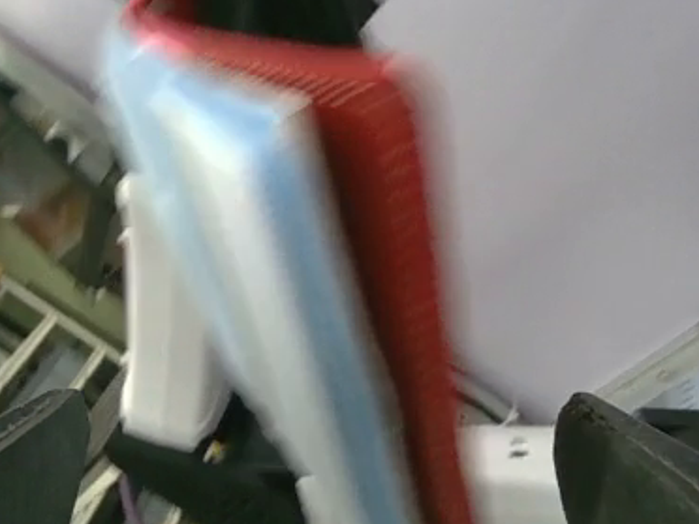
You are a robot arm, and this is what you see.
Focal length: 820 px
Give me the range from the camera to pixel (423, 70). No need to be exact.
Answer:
68cm
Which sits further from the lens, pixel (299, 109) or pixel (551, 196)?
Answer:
pixel (551, 196)
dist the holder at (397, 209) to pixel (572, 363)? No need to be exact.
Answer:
76cm
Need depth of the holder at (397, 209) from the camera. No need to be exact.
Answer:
10cm
